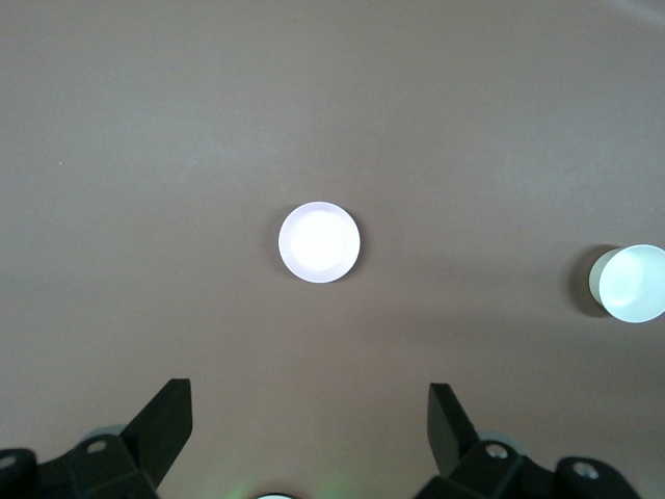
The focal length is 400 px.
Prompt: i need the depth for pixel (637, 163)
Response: Around 24 in.

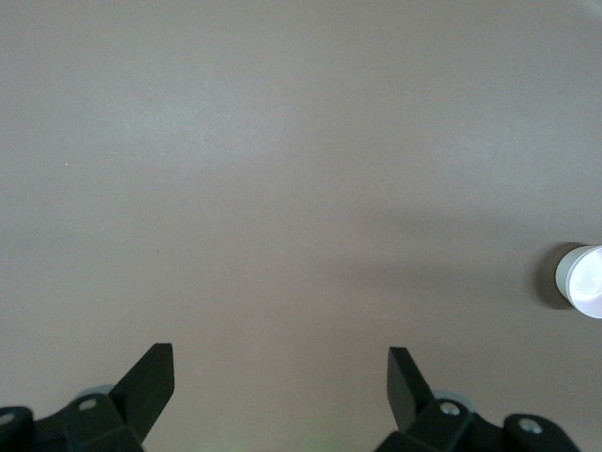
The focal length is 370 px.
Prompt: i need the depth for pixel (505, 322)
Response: Around 25 in.

